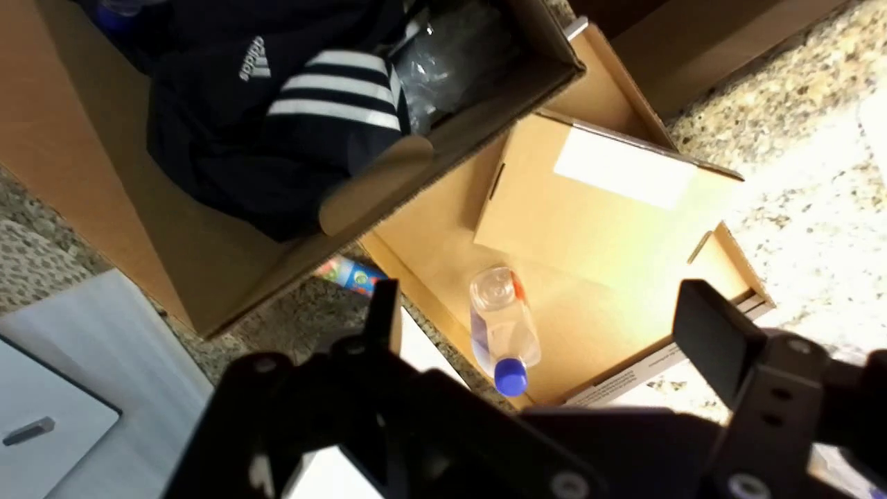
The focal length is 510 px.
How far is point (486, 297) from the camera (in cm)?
59.2
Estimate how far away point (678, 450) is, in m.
0.087
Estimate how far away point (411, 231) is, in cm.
59.9
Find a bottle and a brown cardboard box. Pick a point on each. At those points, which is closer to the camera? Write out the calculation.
Bottle: at (503, 328), depth ≈ 50.3 cm
Brown cardboard box: at (198, 258), depth ≈ 40.1 cm
Compare the depths: 40.1 < 50.3
Answer: brown cardboard box
